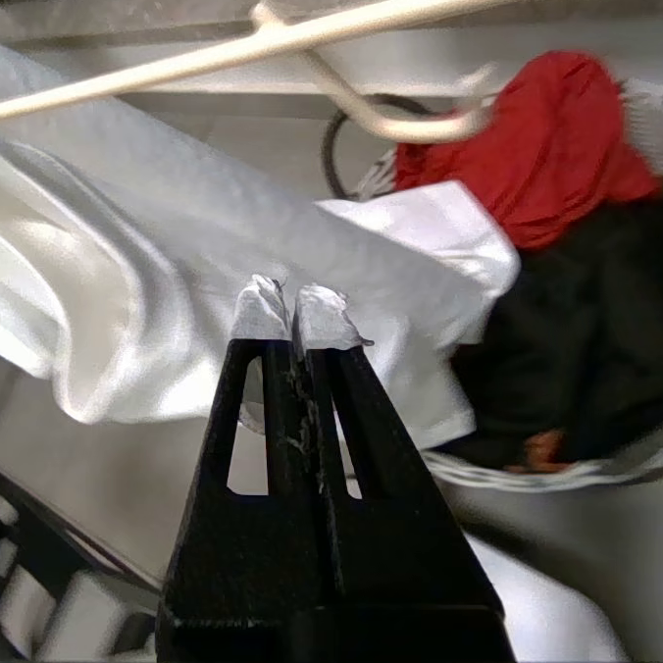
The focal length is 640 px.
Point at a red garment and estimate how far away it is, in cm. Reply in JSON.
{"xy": [548, 163], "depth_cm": 49.7}
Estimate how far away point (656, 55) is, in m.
0.67
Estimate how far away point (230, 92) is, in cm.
109.6
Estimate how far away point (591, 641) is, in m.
0.50
